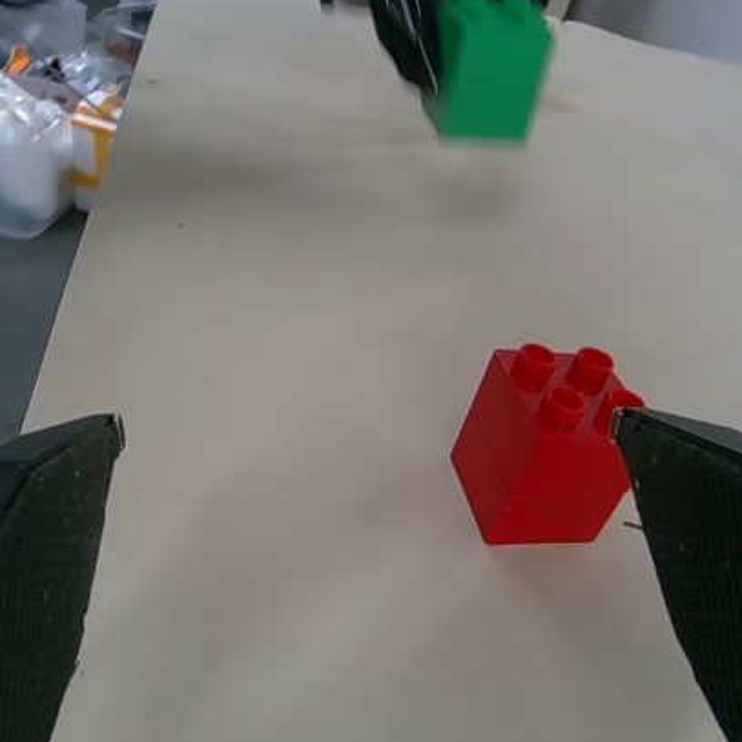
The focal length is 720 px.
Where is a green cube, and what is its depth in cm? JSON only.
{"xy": [498, 39], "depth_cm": 23.2}
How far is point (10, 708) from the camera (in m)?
0.07
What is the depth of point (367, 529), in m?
0.17
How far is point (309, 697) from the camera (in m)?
0.14
